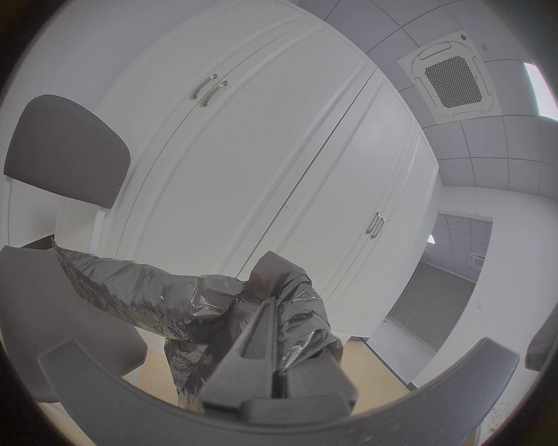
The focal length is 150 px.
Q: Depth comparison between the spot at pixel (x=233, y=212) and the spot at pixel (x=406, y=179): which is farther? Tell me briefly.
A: Farther: the spot at pixel (x=406, y=179)
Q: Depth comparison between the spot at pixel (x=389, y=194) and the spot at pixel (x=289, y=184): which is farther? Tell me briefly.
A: Farther: the spot at pixel (x=389, y=194)
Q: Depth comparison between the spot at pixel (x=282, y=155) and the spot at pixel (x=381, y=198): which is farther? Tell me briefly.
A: Farther: the spot at pixel (x=381, y=198)
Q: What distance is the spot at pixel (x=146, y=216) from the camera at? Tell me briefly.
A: Depth: 36.1 cm.
